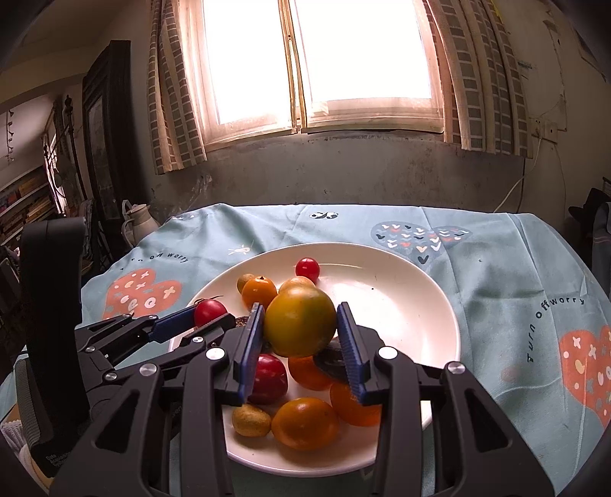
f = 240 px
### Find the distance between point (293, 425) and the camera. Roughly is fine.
109 mm

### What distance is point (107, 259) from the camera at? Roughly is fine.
1536 mm

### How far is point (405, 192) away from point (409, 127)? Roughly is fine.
260 mm

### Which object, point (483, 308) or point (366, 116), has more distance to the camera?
point (366, 116)

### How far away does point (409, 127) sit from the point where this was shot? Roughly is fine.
703 mm

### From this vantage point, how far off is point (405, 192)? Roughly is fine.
850 mm

